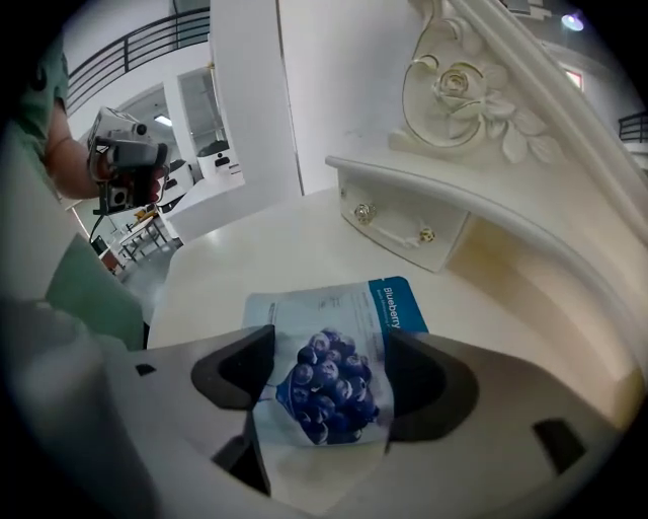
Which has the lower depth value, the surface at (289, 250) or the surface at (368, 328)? surface at (368, 328)
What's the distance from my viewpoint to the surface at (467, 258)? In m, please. 0.152
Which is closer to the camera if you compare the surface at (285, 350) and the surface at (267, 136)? surface at (285, 350)
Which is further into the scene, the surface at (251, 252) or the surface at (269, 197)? surface at (269, 197)
